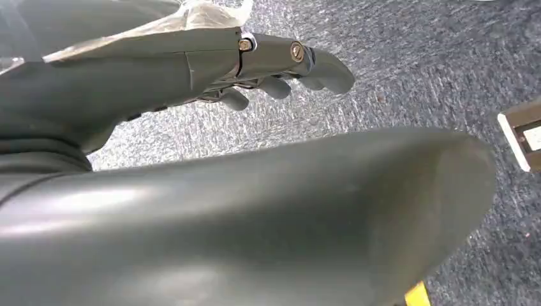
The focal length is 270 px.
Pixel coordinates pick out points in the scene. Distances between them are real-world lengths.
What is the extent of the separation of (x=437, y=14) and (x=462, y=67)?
0.12m

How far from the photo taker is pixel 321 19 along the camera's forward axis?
0.64m

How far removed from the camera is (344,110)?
1.962ft

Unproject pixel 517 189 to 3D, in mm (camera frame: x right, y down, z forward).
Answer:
(424, 62, 474)

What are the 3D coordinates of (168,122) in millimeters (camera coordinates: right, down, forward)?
(-310, -92, 793)

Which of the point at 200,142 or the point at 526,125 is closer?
the point at 526,125

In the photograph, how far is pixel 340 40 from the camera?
0.62 metres

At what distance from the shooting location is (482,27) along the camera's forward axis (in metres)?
0.51

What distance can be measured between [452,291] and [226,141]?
578 millimetres

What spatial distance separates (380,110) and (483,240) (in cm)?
30.3

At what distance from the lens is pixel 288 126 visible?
646 millimetres

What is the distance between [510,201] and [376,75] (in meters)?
0.34

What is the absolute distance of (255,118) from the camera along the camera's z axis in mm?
681

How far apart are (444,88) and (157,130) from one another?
735 mm

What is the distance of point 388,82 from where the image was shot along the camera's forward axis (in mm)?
568

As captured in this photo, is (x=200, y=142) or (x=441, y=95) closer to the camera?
(x=441, y=95)

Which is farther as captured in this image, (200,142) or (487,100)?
(200,142)

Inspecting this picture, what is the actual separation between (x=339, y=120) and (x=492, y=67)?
0.962 ft

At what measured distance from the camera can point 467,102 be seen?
0.51m

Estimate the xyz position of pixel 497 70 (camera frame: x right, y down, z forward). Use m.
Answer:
(0.410, -0.155, 0.497)

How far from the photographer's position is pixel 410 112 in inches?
21.54
